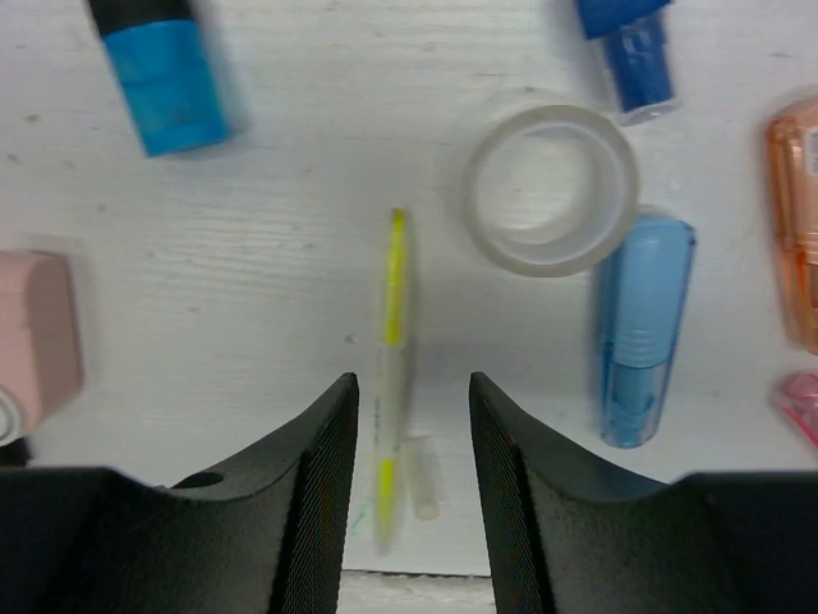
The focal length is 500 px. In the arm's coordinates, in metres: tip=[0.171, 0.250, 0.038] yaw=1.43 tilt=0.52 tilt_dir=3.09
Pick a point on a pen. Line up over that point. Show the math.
Pen: pixel (390, 402)
Going straight down, the gripper lands at: (420, 332)
Offset right in the picture ≈ -0.012 m
Offset up in the picture ≈ -0.029 m
Picture right, in the arm's axes = (cos(yaw), sin(yaw)) = (cos(1.43), sin(1.43)) = (0.140, 0.990)
Picture up, in the arm's axes = (-sin(yaw), cos(yaw)) = (-0.990, 0.140)
Move = offset right × picture right + offset up × picture up = -0.012 × (0.140, 0.990) + (-0.029) × (-0.990, 0.140) = (0.027, -0.016) m
New position = tip + move = (0.171, 0.250) + (0.027, -0.016) = (0.198, 0.234) m
Length of the move = √(0.027² + (-0.016)²) = 0.031 m
Lined up to begin with (within 0.02 m)? 0.031 ≥ 0.02, so no
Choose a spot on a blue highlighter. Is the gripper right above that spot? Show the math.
Blue highlighter: pixel (151, 39)
Going straight down, the gripper lands at: (420, 332)
Offset right in the picture ≈ -0.072 m
Offset up in the picture ≈ 0.093 m
Picture right, in the arm's axes = (cos(yaw), sin(yaw)) = (cos(1.43), sin(1.43)) = (0.140, 0.990)
Picture up, in the arm's axes = (-sin(yaw), cos(yaw)) = (-0.990, 0.140)
Move = offset right × picture right + offset up × picture up = -0.072 × (0.140, 0.990) + 0.093 × (-0.990, 0.140) = (-0.102, -0.058) m
New position = tip + move = (0.171, 0.250) + (-0.102, -0.058) = (0.069, 0.192) m
Length of the move = √((-0.102)² + (-0.058)²) = 0.117 m
Lined up (within 0.02 m)? 0.117 ≥ 0.02, so no
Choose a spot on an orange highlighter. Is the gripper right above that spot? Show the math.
Orange highlighter: pixel (794, 128)
Going straight down, the gripper lands at: (420, 332)
Offset right in the picture ≈ 0.108 m
Offset up in the picture ≈ 0.069 m
Picture right, in the arm's axes = (cos(yaw), sin(yaw)) = (cos(1.43), sin(1.43)) = (0.140, 0.990)
Picture up, in the arm's axes = (-sin(yaw), cos(yaw)) = (-0.990, 0.140)
Move = offset right × picture right + offset up × picture up = 0.108 × (0.140, 0.990) + 0.069 × (-0.990, 0.140) = (-0.053, 0.117) m
New position = tip + move = (0.171, 0.250) + (-0.053, 0.117) = (0.118, 0.367) m
Length of the move = √((-0.053)² + 0.117²) = 0.128 m
Lined up (within 0.02 m)? 0.128 ≥ 0.02, so no
